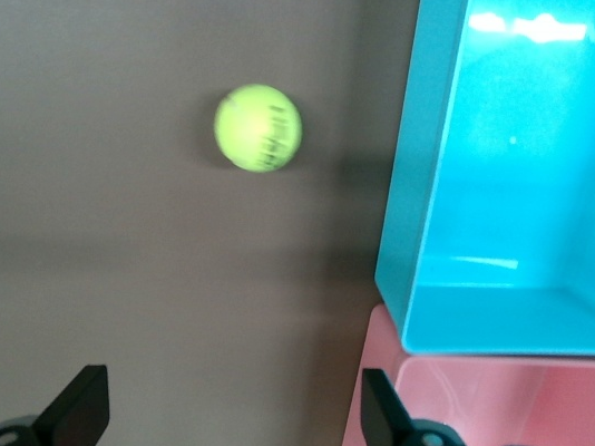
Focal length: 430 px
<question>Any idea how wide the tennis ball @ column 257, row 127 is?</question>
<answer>about 69mm</answer>
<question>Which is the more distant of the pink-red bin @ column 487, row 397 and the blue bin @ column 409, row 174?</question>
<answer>the pink-red bin</answer>
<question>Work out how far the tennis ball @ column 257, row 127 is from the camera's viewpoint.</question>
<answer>about 318mm</answer>
